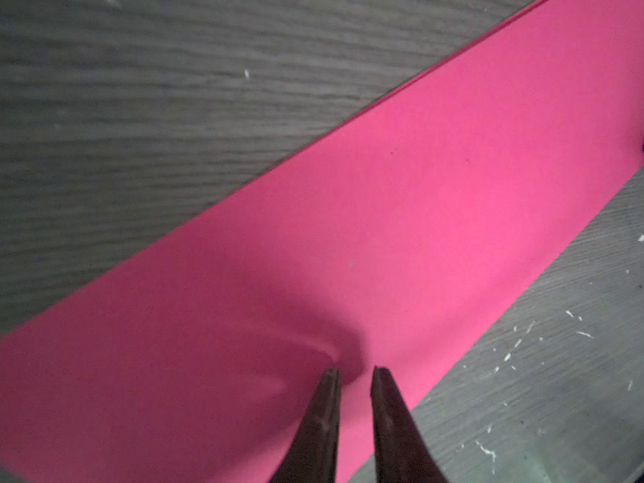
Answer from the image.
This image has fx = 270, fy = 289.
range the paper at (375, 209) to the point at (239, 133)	4.5 centimeters.
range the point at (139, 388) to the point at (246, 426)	3.3 centimeters.
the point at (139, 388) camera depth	7.7 centimeters.
